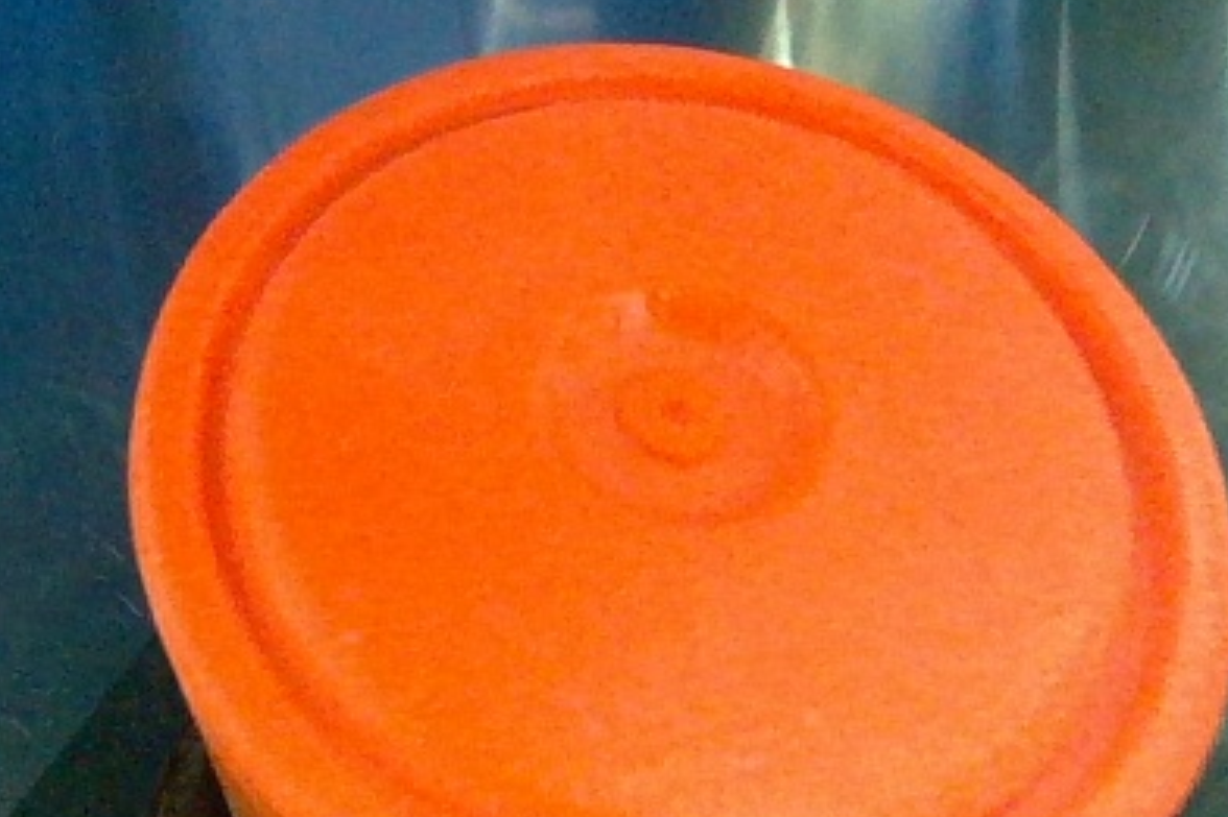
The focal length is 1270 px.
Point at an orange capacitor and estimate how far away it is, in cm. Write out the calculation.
Pixel: (678, 530)
Edges: (179, 687), (1191, 396)
Size in pixels = sqrt((1191 - 179)^2 + (687 - 396)^2) = 1053 px
True size: about 5.1 cm
Depth = focal length * true size / size in pixels = 1270 * 5.1 / 1053 = 6.2 cm
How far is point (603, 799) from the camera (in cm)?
5.5
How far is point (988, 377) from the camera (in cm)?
6.2
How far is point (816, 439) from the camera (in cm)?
6.1
